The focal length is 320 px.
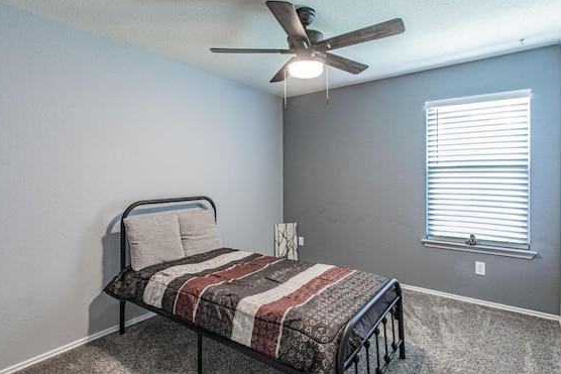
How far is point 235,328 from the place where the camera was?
1864mm

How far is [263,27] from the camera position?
7.92 ft

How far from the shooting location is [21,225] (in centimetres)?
225

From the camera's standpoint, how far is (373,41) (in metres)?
2.66

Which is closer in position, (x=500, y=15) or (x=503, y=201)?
(x=500, y=15)

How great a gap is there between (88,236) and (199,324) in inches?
50.9

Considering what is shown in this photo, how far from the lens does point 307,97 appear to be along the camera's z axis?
444cm

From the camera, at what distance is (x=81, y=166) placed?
2562 millimetres

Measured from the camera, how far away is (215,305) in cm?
199

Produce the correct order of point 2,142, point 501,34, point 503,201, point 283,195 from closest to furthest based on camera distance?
point 2,142
point 501,34
point 503,201
point 283,195

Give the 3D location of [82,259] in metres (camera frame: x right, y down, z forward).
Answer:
(-1.60, 0.58, 2.58)

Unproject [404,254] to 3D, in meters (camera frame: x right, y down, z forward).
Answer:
(1.44, 0.78, 3.67)

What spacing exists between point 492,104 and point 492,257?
1.52m

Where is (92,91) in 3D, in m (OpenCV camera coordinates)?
(-1.56, -0.80, 2.62)

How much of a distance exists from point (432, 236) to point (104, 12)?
3674 mm

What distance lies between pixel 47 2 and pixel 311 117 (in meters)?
3.04

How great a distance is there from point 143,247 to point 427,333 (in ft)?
8.12

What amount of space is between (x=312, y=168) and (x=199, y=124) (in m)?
1.69

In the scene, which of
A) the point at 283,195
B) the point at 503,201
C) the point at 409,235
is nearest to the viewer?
the point at 503,201

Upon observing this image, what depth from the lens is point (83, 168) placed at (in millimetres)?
2573

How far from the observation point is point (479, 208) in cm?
320

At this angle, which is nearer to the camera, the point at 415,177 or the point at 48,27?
the point at 48,27

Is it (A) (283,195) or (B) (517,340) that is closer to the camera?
(B) (517,340)
